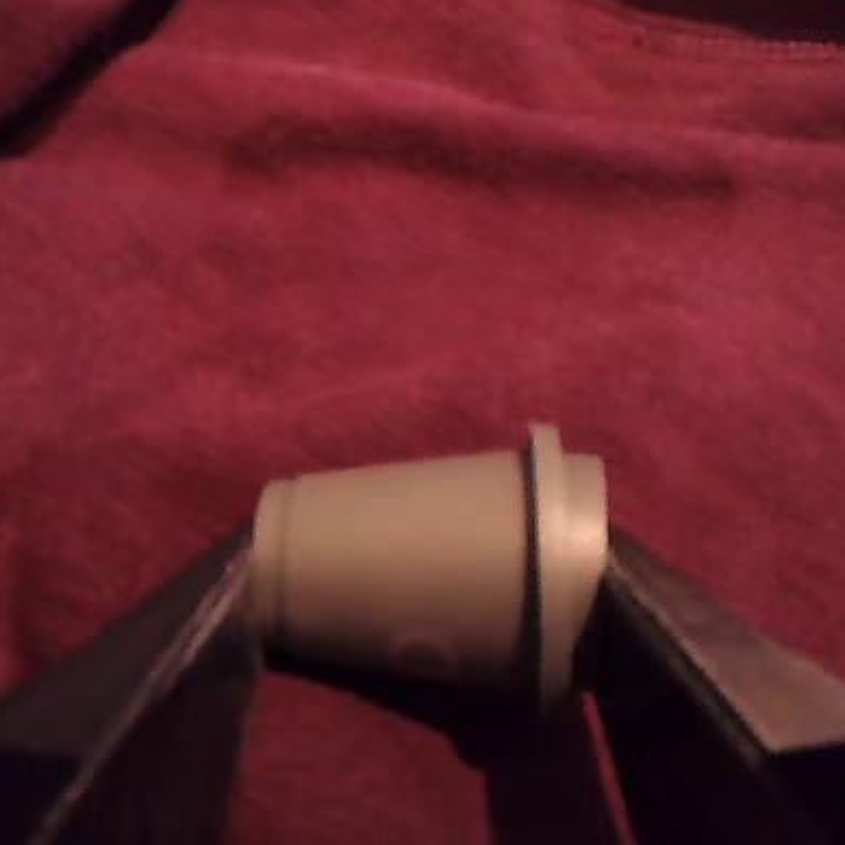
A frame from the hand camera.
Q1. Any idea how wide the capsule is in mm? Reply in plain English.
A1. That'd be about 26mm.

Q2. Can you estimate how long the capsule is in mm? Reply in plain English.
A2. Probably 42mm.

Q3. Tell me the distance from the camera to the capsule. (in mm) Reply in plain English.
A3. Its depth is about 113mm.

